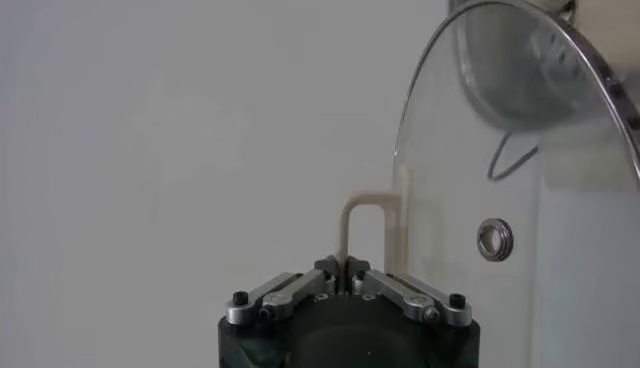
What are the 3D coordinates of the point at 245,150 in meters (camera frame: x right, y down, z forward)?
(-0.116, -0.053, 0.503)

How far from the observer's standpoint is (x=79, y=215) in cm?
51.0

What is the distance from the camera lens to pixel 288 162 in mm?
506

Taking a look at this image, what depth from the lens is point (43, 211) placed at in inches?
19.98

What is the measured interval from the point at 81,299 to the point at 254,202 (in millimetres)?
328

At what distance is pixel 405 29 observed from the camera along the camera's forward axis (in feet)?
1.623

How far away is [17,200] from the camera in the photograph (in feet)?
1.656

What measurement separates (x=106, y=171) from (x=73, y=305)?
230mm

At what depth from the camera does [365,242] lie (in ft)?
1.735

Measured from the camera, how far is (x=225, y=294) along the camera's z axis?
0.530 meters

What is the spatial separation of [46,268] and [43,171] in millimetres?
157

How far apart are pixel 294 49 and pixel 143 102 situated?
241mm

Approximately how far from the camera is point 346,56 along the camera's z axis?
1.623 feet

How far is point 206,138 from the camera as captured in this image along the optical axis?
50.0 cm

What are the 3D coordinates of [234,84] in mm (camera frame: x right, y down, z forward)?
(-131, -151, 493)

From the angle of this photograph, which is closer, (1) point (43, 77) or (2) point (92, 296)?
(1) point (43, 77)

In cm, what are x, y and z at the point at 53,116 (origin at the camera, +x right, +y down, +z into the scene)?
(-40.5, -10.4, 49.2)

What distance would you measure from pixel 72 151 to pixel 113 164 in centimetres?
6.4

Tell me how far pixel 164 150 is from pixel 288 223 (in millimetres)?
220
